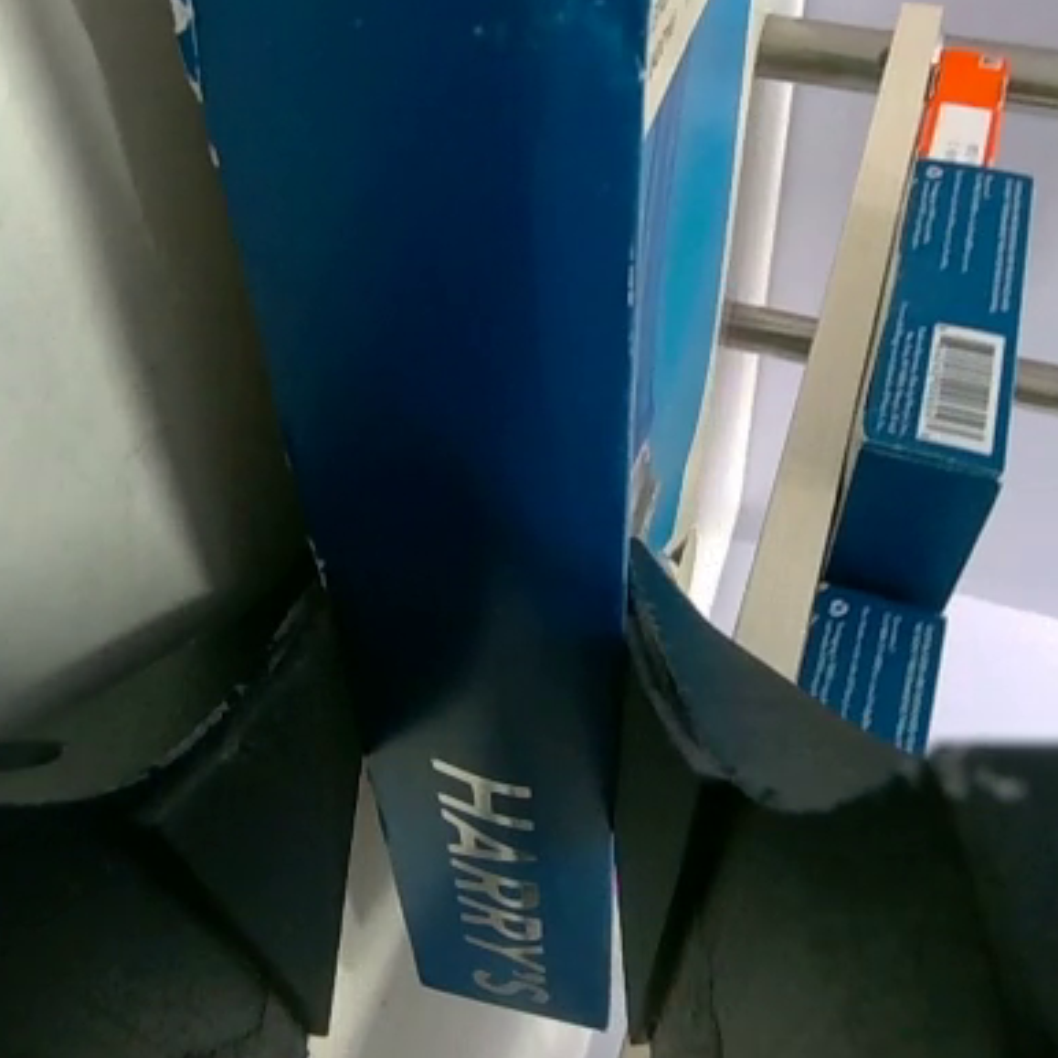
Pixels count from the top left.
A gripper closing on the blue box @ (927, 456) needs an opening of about 1.3 inches.
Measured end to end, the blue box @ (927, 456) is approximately 4.9 inches.
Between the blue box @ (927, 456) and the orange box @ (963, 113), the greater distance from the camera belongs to the orange box.
